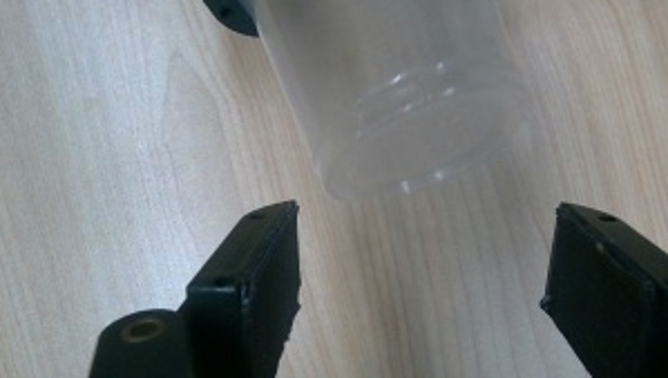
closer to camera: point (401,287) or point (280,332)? point (280,332)
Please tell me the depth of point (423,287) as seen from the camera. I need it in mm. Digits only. 192
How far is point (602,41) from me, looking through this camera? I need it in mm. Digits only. 200
